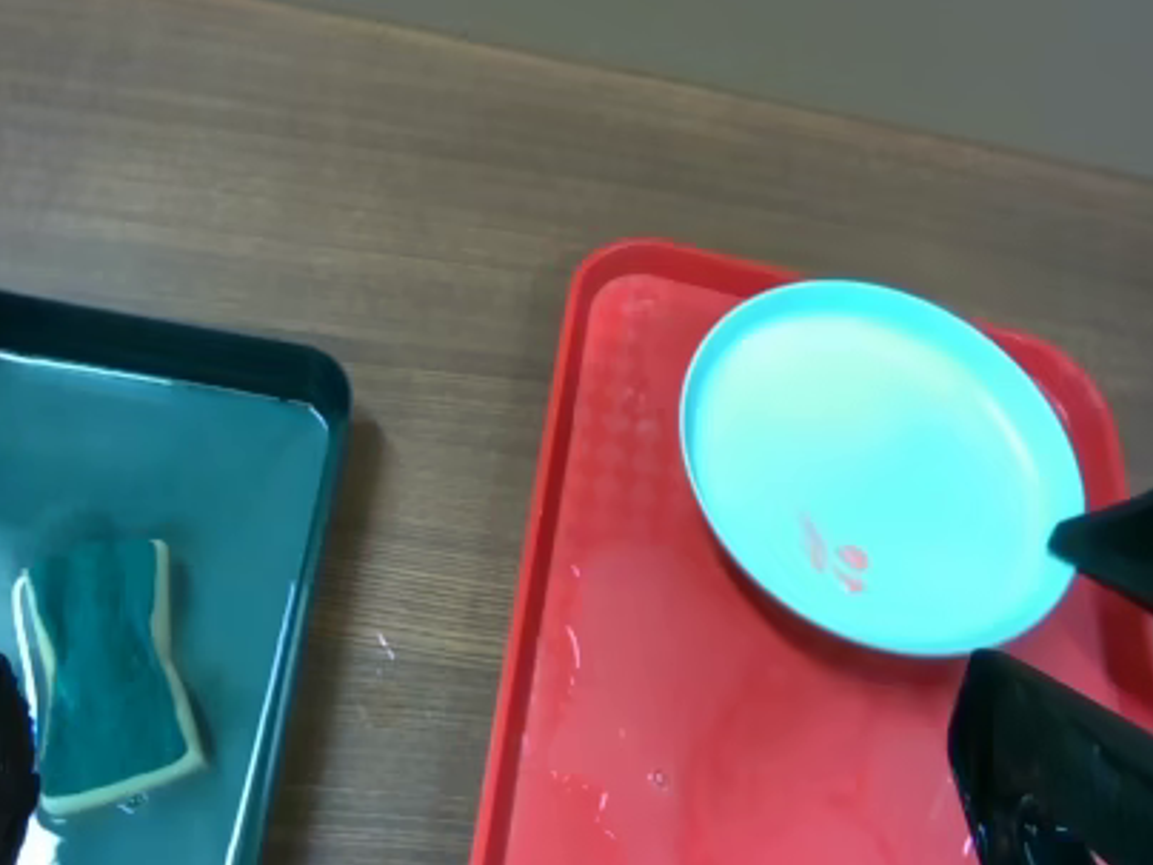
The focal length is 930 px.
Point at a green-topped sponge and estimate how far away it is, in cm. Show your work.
Pixel: (121, 735)
Edges: (81, 549), (125, 796)
Size in pixels = sqrt((125 - 81)^2 + (796 - 549)^2) = 251 px
Real size: about 9.1 cm
Distance from the camera = focal length * real size / size in pixels = 930 * 9.1 / 251 = 33.7 cm
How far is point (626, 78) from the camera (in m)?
0.578
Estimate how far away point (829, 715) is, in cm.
39.7
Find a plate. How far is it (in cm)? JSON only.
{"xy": [874, 441], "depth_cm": 46.0}
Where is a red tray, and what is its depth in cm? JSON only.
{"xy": [723, 746], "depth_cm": 38.3}
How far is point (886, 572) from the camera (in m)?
0.427
